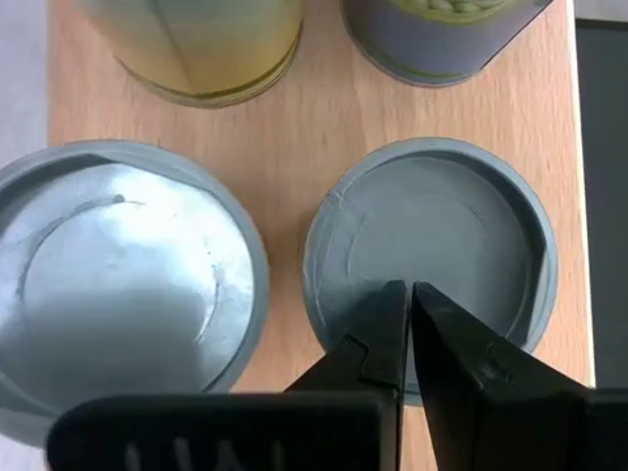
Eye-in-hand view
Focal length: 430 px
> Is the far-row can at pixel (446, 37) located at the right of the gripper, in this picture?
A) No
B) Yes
B
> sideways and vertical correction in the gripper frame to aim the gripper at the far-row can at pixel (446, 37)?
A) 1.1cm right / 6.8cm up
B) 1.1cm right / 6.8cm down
A
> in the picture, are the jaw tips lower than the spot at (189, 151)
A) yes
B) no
A
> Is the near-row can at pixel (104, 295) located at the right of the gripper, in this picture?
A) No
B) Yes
A
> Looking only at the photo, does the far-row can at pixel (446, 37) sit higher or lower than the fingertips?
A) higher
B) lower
A
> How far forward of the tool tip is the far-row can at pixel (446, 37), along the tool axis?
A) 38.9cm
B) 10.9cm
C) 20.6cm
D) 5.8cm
D
